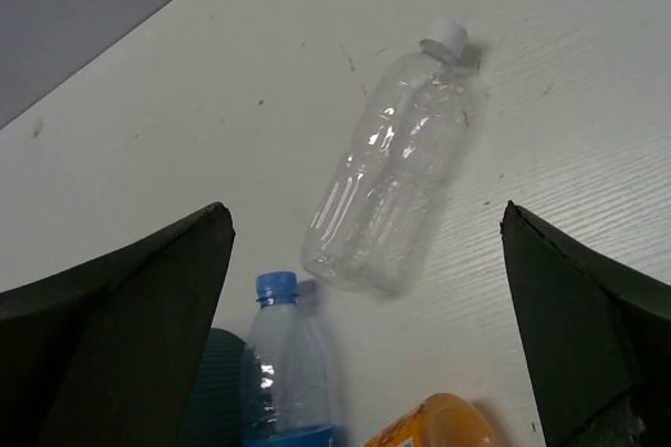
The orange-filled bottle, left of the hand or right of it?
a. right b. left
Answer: a.
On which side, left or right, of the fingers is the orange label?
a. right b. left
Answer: a.
